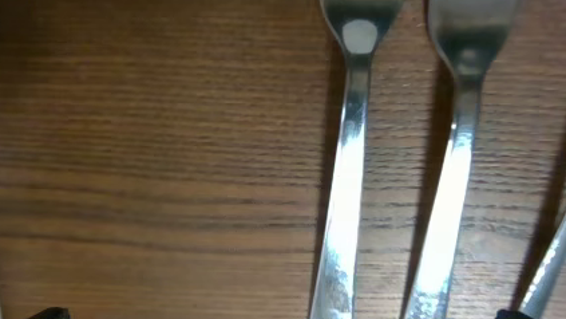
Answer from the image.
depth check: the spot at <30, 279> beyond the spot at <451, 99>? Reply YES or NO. YES
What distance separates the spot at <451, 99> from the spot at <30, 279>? 16.8cm
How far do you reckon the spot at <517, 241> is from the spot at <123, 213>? 14.3cm
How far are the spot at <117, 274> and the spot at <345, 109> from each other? 10.6cm
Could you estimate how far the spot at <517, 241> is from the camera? 15.8cm
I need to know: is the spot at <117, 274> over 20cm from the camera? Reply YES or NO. NO
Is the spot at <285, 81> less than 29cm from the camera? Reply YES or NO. YES
